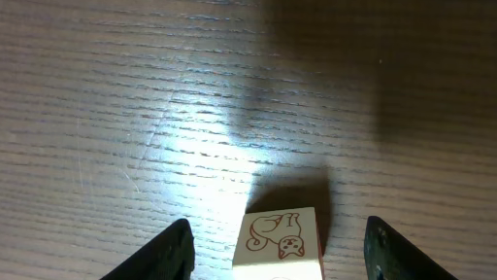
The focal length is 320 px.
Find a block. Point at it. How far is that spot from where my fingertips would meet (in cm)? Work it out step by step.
Where the fingertips would meet: pixel (272, 244), depth ≈ 9.5 cm
Block: pixel (277, 261), depth ≈ 10.4 cm
Forward = object depth − fingertip depth = 10.4 − 9.5 = 0.9 cm
Right of the fingertips ≈ 0.2 cm
Down from the fingertips ≈ 0.9 cm
Total distance = √(forward² + right² + down²) = √(0.9² + 0.2² + 0.9²) = 1.3 cm
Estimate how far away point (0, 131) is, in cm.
12.7
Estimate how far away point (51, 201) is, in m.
0.138
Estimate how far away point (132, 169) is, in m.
0.129
